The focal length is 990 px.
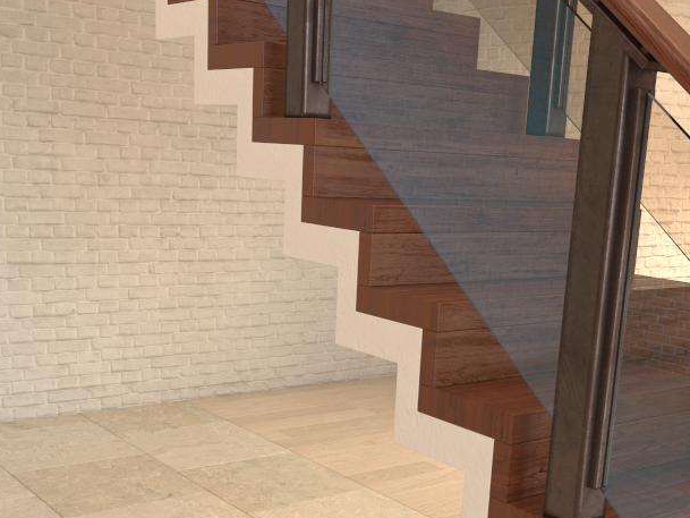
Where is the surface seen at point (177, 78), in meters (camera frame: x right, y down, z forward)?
(-0.98, -1.04, 6.10)

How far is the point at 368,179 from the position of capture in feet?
8.60

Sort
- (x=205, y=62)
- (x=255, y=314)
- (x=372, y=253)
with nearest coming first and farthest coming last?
(x=372, y=253) < (x=205, y=62) < (x=255, y=314)

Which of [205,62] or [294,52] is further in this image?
[205,62]

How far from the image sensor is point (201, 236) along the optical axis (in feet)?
20.6

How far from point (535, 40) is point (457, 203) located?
1.23 ft

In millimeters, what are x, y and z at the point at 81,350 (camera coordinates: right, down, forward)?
(-1553, 549, 5903)

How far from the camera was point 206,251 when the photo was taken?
6.32m

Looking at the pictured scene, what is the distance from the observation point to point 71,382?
5.89 m

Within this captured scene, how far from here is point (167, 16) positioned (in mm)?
3120

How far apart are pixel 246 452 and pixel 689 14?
3383 mm

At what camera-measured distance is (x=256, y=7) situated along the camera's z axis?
2.95 m

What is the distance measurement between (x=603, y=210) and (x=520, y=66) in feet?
1.24

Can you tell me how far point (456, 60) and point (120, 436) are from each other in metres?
3.88

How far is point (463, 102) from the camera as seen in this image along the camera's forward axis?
214cm

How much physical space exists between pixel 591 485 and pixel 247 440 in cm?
385

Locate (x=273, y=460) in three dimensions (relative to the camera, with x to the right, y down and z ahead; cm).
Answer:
(-38, 106, 515)

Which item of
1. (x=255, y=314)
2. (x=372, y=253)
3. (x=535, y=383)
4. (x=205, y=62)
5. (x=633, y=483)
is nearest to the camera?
(x=633, y=483)

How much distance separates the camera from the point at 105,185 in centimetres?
590

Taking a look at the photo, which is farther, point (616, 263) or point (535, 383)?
point (535, 383)

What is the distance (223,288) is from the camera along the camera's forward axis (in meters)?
6.42

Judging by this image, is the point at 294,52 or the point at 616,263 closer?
the point at 616,263

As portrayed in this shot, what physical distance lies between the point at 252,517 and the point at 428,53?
269 centimetres
